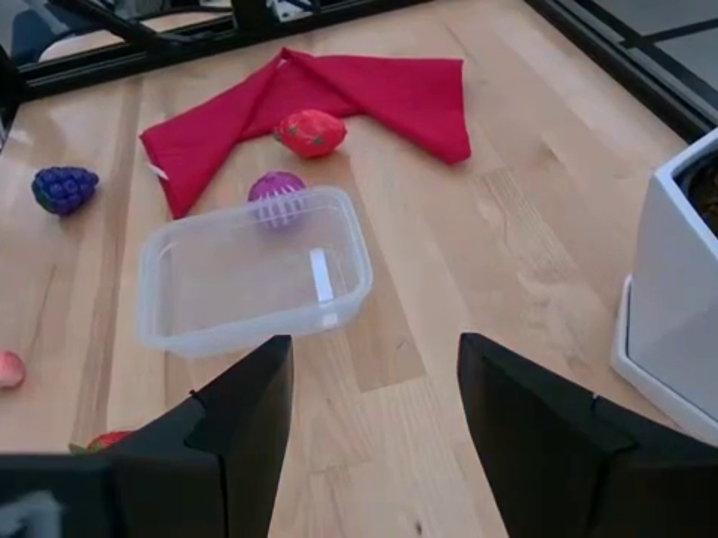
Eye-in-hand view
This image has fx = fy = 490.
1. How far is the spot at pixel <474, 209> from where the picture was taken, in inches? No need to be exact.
17 in.
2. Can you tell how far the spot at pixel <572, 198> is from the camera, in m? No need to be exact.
0.43 m.
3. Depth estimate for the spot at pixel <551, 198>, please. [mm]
436 mm.
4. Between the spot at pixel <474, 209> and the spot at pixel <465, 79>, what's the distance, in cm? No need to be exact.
21 cm.
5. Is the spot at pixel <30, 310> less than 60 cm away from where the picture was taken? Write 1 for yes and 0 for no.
1
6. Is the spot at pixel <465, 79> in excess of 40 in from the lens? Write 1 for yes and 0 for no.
0
